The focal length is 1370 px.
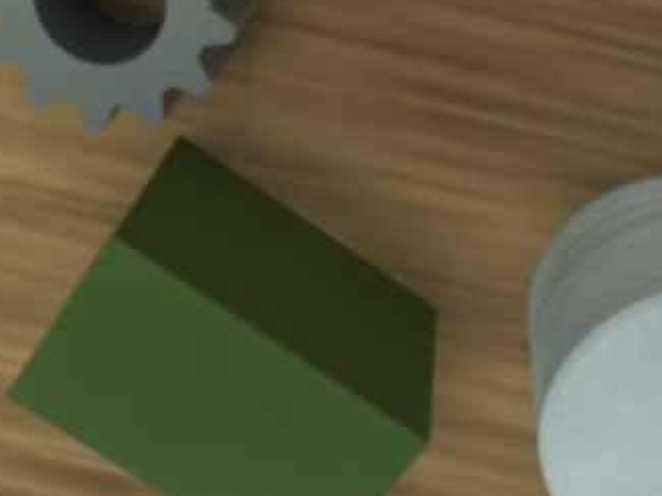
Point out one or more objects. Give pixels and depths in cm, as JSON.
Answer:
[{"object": "block", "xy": [239, 363], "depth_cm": 16.0}, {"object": "gear", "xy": [65, 11], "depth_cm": 17.4}]

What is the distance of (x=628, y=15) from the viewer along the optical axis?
179mm

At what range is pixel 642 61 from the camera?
0.181 metres

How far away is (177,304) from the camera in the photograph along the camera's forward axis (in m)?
0.158

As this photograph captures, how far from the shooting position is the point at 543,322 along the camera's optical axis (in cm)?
17.5

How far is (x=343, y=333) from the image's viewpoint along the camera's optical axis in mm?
172

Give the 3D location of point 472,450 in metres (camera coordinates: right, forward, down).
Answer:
(0.021, 0.206, 0.031)

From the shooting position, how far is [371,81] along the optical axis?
18.5 cm

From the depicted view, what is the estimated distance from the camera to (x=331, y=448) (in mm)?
164

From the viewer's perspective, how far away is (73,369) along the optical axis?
0.163 m
